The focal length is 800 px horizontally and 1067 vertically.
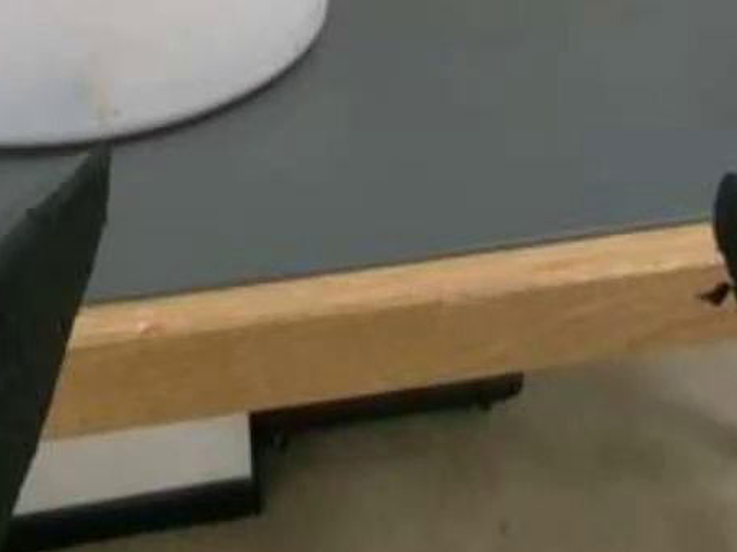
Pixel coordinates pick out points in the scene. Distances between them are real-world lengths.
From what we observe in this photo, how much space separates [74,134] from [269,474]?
1019 mm

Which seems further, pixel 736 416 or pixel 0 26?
pixel 736 416

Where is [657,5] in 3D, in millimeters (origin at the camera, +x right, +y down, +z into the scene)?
(123, -87, 336)

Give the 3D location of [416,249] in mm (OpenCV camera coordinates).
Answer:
(13, -6, 215)

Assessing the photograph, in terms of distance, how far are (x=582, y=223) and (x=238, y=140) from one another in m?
0.106

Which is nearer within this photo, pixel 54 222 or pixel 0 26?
pixel 54 222

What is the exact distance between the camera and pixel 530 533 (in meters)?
1.167

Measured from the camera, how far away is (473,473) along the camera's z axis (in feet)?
4.073

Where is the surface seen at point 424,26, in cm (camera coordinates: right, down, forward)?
(2.2, -7.5, 31.3)

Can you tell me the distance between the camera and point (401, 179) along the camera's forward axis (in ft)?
0.776

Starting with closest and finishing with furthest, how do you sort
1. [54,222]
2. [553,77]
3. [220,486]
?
[54,222] < [553,77] < [220,486]

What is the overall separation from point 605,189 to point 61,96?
0.161 metres

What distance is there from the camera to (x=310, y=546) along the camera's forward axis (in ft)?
3.728

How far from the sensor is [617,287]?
0.216 metres

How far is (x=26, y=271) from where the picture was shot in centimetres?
9.9

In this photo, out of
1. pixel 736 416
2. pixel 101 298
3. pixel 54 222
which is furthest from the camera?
pixel 736 416

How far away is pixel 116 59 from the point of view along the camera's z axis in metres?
0.225

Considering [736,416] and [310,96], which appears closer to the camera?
[310,96]

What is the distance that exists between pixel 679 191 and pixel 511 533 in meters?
0.980

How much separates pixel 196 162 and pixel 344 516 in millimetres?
978

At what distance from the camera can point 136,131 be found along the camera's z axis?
0.796 ft

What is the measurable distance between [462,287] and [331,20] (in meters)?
0.138

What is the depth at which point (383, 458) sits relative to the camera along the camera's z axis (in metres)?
1.253
